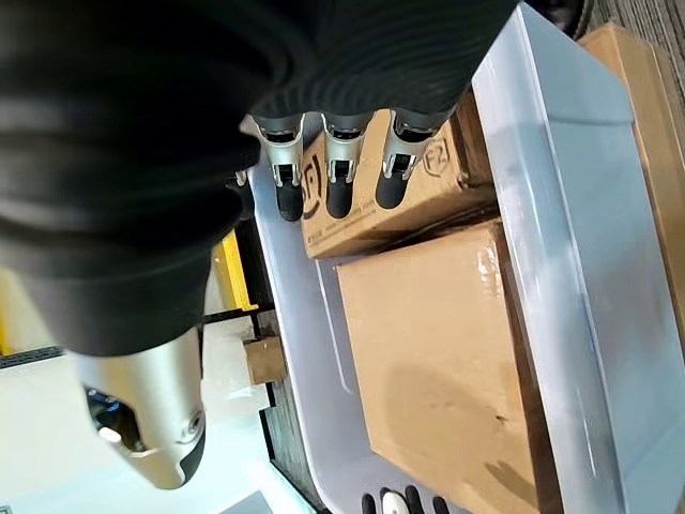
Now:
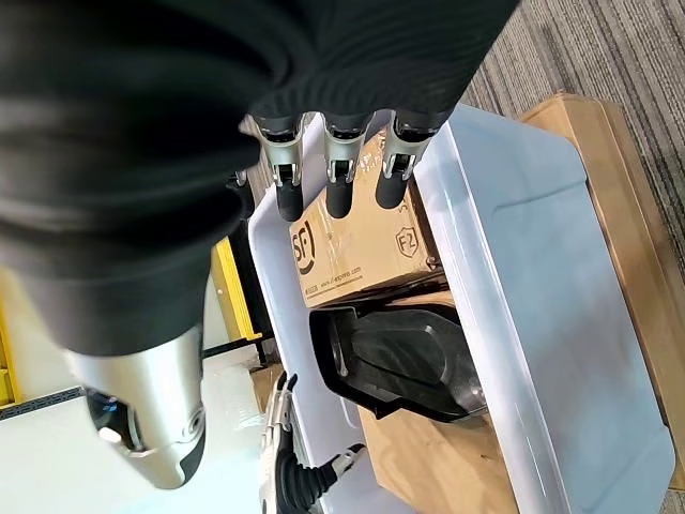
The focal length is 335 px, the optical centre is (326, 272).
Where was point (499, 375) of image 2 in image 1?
[549, 298]
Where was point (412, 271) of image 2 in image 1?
[438, 194]
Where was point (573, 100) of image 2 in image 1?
[624, 34]
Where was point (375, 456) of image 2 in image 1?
[371, 421]
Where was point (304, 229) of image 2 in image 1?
[311, 165]
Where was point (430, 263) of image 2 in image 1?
[462, 182]
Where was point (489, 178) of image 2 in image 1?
[545, 78]
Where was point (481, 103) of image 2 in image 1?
hidden
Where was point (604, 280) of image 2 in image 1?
[646, 233]
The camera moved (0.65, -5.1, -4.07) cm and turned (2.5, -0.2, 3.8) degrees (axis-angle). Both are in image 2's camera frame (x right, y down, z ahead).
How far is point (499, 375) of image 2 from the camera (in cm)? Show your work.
Same point in image 1: (549, 298)
Lens distortion: small
Without the rotation = (549, 298) rotated by (-2.5, 0.2, -3.8) degrees = (553, 298)
Shift in y = 298 - 375 = -77 px
Pixels from centre = 298 - 272 = 26 px
Depth = (focal length * move down - pixels from centre * move ahead) / shift = (335 * (-5.1) - 26 * (-4.07)) / (-77) = (-1708.5 - (-105.82)) / (-77) = -1602.68 / (-77) = 20.8 cm
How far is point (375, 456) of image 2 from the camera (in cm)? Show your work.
Same point in image 1: (371, 421)
Lens distortion: small
Without the rotation = (371, 421) rotated by (-2.5, 0.2, -3.8) degrees = (384, 435)
Shift in y = 435 - 456 = -21 px
Pixels from centre = 435 - 272 = 163 px
Depth = (focal length * move down - pixels from centre * move ahead) / shift = (335 * (-5.1) - 163 * (-4.07)) / (-21) = (-1708.5 - (-663.41)) / (-21) = -1045.09 / (-21) = 49.8 cm
